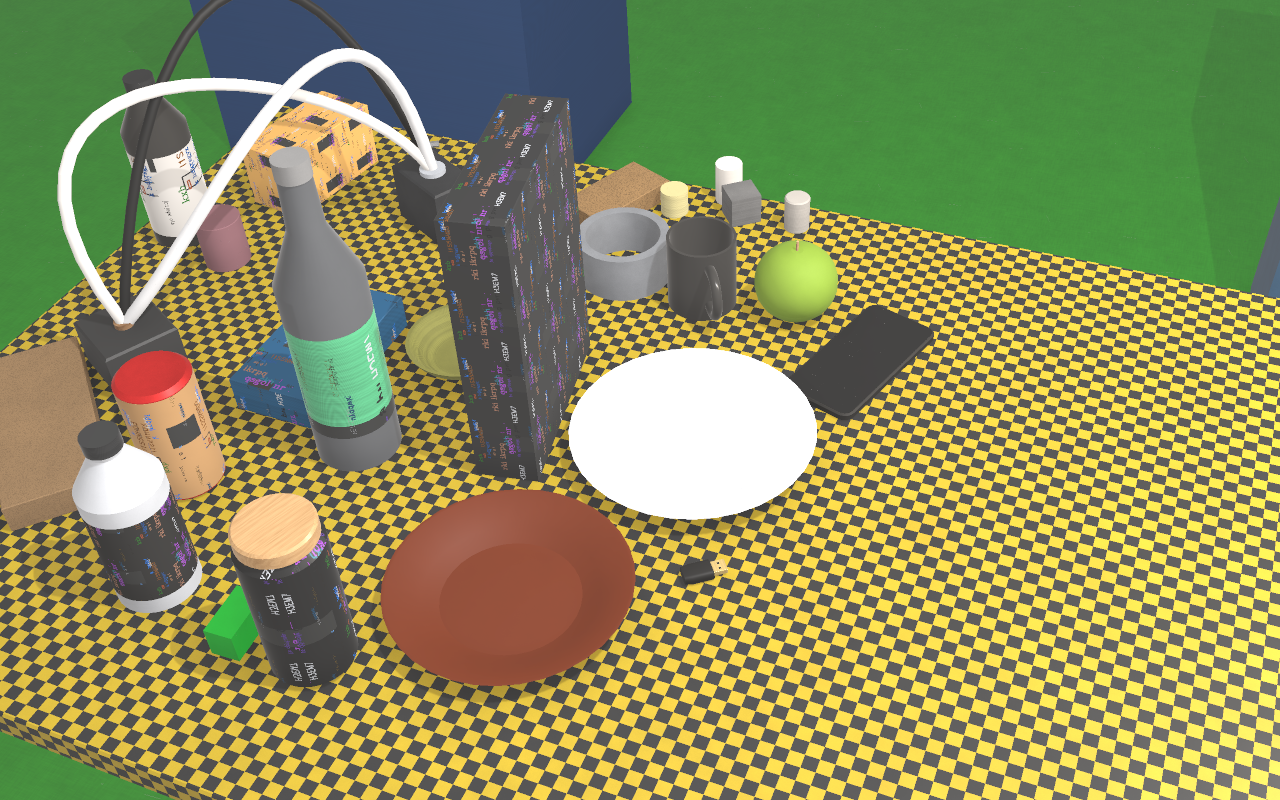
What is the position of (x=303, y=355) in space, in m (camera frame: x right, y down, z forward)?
(-0.278, -0.037, 1.142)

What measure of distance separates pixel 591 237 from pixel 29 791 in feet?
3.895

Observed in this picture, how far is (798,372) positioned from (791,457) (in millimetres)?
121

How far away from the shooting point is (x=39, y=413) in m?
1.260

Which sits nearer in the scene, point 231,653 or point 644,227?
point 231,653

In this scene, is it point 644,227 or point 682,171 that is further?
point 682,171

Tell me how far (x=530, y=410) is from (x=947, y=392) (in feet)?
1.284

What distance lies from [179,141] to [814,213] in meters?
0.668

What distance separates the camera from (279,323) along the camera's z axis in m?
1.388

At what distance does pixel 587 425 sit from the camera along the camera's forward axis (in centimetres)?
123.1

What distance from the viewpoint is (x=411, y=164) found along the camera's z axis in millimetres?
1473

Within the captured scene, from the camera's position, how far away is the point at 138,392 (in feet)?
3.712

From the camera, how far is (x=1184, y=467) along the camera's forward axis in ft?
3.893

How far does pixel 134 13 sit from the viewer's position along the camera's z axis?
145.74 inches

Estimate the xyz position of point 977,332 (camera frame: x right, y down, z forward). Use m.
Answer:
(0.325, -0.065, 1.331)

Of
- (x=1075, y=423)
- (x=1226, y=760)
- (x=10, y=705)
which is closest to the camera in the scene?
(x=1226, y=760)

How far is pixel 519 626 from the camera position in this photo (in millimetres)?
1085
